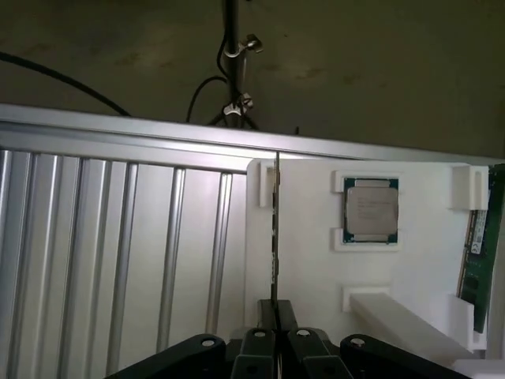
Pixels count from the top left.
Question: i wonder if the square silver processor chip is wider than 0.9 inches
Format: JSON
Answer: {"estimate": true}

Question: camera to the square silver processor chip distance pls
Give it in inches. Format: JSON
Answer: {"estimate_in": 9.6}

